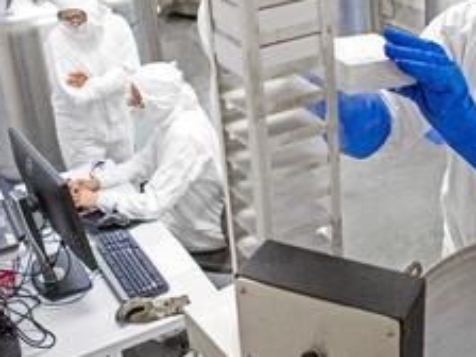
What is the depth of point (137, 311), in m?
1.942
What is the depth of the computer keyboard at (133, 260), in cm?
213.5
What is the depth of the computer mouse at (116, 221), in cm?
236.7
